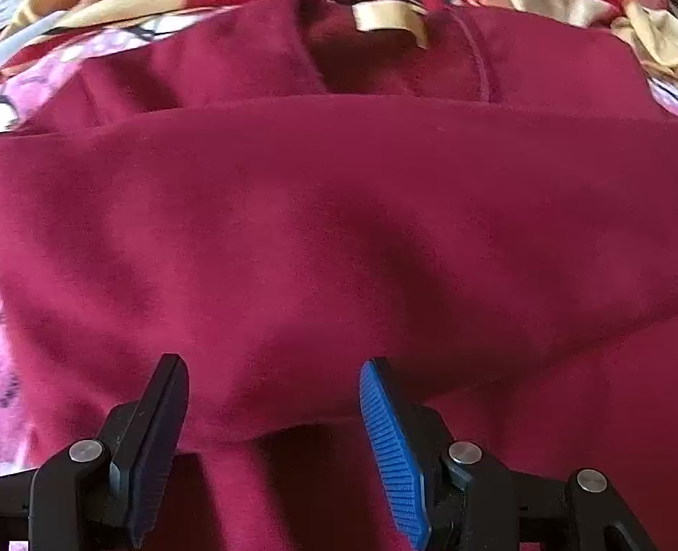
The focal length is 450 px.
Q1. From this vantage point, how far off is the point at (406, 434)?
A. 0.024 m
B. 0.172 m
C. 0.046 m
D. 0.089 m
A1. D

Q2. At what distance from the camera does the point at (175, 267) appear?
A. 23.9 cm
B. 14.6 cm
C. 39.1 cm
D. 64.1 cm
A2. B

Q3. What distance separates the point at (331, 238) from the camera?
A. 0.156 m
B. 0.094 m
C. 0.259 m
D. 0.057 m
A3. A

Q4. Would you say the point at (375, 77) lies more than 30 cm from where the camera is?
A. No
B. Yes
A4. A

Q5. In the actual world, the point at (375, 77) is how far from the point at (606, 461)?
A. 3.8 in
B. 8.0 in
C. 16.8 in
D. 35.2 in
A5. B

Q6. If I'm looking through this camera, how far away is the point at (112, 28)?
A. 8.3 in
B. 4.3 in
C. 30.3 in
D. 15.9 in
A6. A

